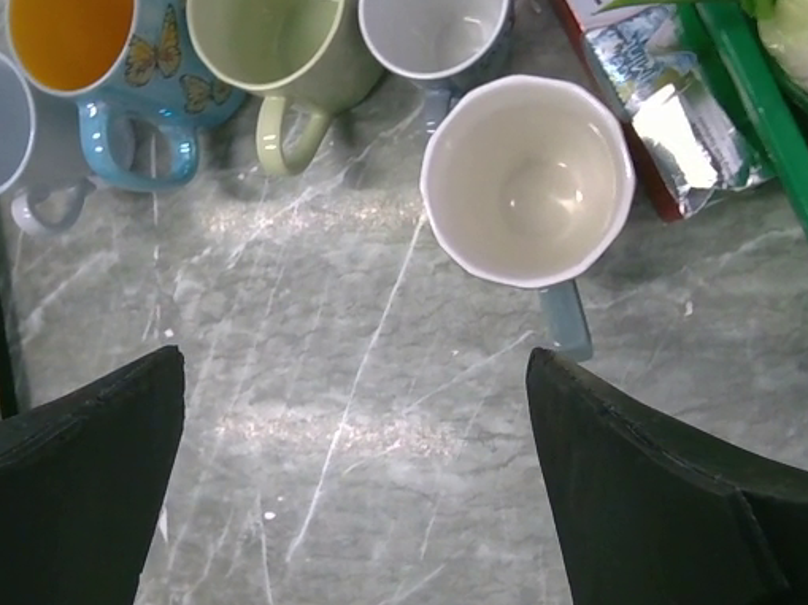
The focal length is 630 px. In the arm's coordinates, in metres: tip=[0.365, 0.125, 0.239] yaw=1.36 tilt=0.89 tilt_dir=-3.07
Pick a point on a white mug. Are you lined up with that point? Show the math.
White mug: pixel (529, 181)
Spot straight below the gripper: (501, 304)
Offset right in the picture ≈ 0.017 m
Offset up in the picture ≈ 0.069 m
Picture right, in the arm's axes = (cos(yaw), sin(yaw)) = (cos(1.36), sin(1.36)) = (0.209, 0.978)
Picture up, in the arm's axes = (-sin(yaw), cos(yaw)) = (-0.978, 0.209)
Move = offset right × picture right + offset up × picture up = 0.017 × (0.209, 0.978) + 0.069 × (-0.978, 0.209) = (-0.064, 0.031) m
New position = tip + move = (0.365, 0.125) + (-0.064, 0.031) = (0.301, 0.156) m
Distance to move = √((-0.064)² + 0.031²) = 0.071 m
Lined up (within 0.02 m)? 0.071 ≥ 0.02, so no
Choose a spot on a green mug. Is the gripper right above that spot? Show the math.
Green mug: pixel (272, 11)
Spot straight below the gripper: (501, 304)
Offset right in the picture ≈ -0.127 m
Offset up in the picture ≈ 0.171 m
Picture right, in the arm's axes = (cos(yaw), sin(yaw)) = (cos(1.36), sin(1.36)) = (0.209, 0.978)
Picture up, in the arm's axes = (-sin(yaw), cos(yaw)) = (-0.978, 0.209)
Move = offset right × picture right + offset up × picture up = -0.127 × (0.209, 0.978) + 0.171 × (-0.978, 0.209) = (-0.194, -0.088) m
New position = tip + move = (0.365, 0.125) + (-0.194, -0.088) = (0.171, 0.037) m
Distance to move = √((-0.194)² + (-0.088)²) = 0.213 m
Lined up (within 0.02 m)? 0.213 ≥ 0.02, so no
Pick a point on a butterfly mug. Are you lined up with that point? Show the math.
Butterfly mug: pixel (96, 10)
Spot straight below the gripper: (501, 304)
Offset right in the picture ≈ -0.207 m
Offset up in the picture ≈ 0.164 m
Picture right, in the arm's axes = (cos(yaw), sin(yaw)) = (cos(1.36), sin(1.36)) = (0.209, 0.978)
Picture up, in the arm's axes = (-sin(yaw), cos(yaw)) = (-0.978, 0.209)
Move = offset right × picture right + offset up × picture up = -0.207 × (0.209, 0.978) + 0.164 × (-0.978, 0.209) = (-0.204, -0.168) m
New position = tip + move = (0.365, 0.125) + (-0.204, -0.168) = (0.161, -0.043) m
Distance to move = √((-0.204)² + (-0.168)²) = 0.264 m
Lined up (within 0.02 m)? 0.264 ≥ 0.02, so no
